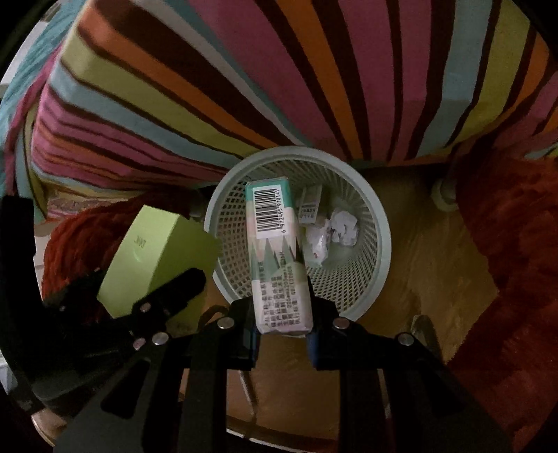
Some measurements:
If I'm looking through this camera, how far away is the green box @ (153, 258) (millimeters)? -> 108 millimeters
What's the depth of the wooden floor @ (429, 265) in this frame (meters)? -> 0.394 meters
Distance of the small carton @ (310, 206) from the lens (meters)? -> 0.378 meters
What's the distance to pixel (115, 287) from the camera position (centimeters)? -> 10.8 centimeters
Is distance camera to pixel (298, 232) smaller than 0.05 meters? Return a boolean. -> false
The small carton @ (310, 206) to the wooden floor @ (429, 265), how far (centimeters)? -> 30.5 centimeters
